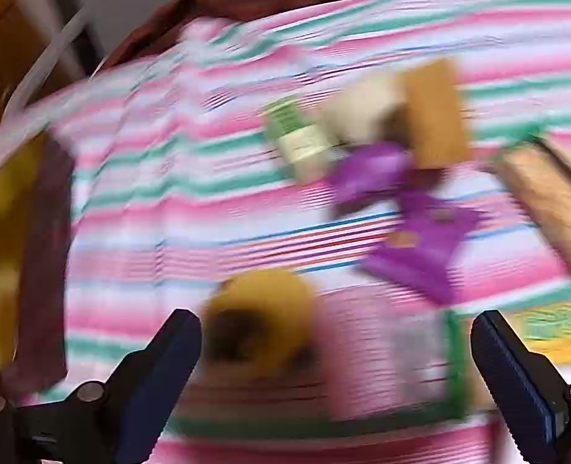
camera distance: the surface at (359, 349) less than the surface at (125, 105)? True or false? True.
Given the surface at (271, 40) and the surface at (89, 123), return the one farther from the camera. The surface at (89, 123).
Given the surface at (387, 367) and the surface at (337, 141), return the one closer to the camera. The surface at (387, 367).
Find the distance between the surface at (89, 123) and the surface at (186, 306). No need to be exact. 32 centimetres.
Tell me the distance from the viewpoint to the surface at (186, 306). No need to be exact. 25 centimetres.
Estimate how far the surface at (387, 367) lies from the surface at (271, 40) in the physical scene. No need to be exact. 33 centimetres.
